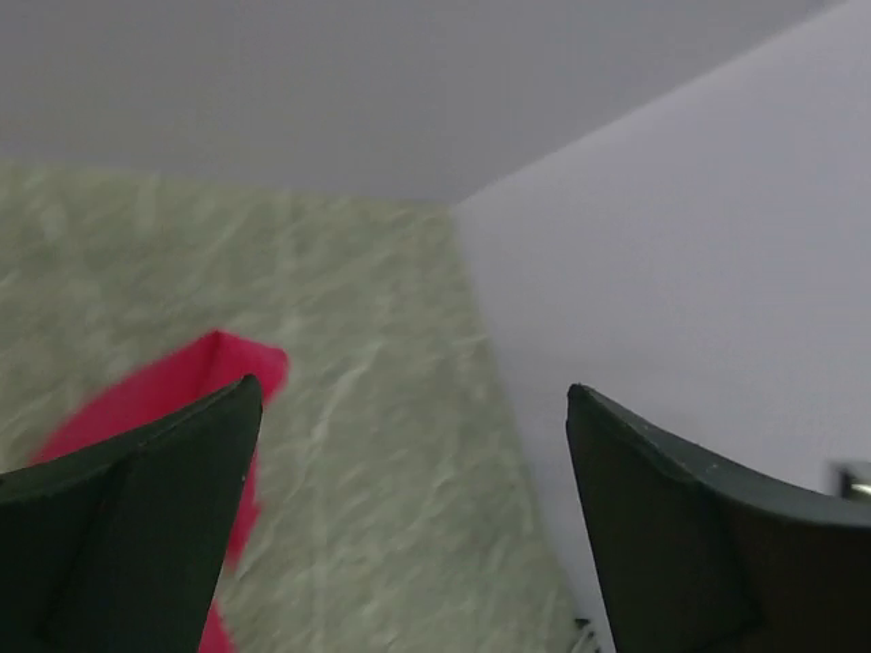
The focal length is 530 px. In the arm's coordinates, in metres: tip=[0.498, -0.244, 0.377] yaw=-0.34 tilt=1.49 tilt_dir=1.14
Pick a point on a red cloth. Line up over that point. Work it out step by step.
Red cloth: at (128, 404)
Where the gripper would land: (13, 544)
Gap right in the picture ≈ 0.024 m
Gap up in the picture ≈ 0.094 m
Picture right, in the arm's axes = (cos(yaw), sin(yaw)) = (cos(-0.34), sin(-0.34)) = (0.943, -0.333)
Picture up, in the arm's axes = (-sin(yaw), cos(yaw)) = (0.333, 0.943)
Move = gap right × picture right + gap up × picture up = 0.024 × (0.943, -0.333) + 0.094 × (0.333, 0.943) = (0.054, 0.081) m
Goal = tip + move = (0.498, -0.244) + (0.054, 0.081) = (0.552, -0.163) m
Length of the move = √(0.054² + 0.081²) = 0.097 m
Lined up to begin with (within 0.02 m)? 0.097 ≥ 0.02, so no
